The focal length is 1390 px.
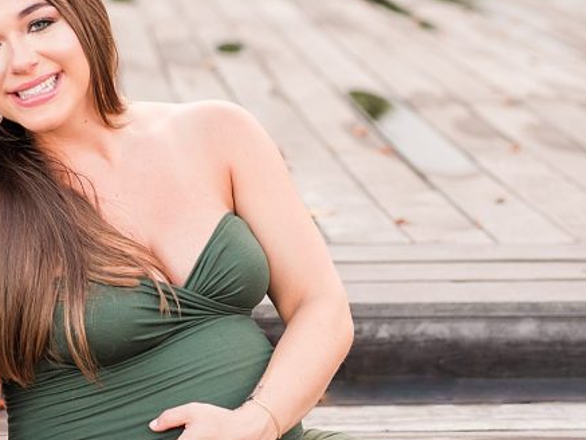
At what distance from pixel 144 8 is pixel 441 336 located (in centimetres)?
447

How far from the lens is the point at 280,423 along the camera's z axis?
2.19 meters

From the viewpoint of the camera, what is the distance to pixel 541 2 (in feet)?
26.0

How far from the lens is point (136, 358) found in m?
2.23

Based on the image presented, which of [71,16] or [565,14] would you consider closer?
[71,16]

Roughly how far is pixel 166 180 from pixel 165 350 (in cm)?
31

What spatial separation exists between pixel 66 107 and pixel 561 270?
1.52 metres

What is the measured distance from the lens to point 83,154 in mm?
2368

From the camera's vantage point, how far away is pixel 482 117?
5.05 m

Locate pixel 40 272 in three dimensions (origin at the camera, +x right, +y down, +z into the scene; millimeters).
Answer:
(-396, 83, 2157)

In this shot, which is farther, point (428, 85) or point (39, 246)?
point (428, 85)

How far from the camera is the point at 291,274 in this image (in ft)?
7.80

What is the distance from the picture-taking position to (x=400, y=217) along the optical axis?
12.4 ft

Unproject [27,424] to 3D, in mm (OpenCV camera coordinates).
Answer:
(-432, 333, 2224)

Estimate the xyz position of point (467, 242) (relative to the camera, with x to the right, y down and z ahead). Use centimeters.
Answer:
(44, 6, 359)

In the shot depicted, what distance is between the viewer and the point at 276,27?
268 inches

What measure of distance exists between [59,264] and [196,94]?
9.90ft

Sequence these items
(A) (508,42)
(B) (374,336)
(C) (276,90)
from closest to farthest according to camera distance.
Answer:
(B) (374,336) < (C) (276,90) < (A) (508,42)

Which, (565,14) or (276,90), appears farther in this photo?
(565,14)

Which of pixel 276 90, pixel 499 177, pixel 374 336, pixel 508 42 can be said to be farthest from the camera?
pixel 508 42

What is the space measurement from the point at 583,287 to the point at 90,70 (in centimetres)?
142

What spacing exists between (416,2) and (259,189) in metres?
5.68

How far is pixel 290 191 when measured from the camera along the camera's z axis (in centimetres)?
239
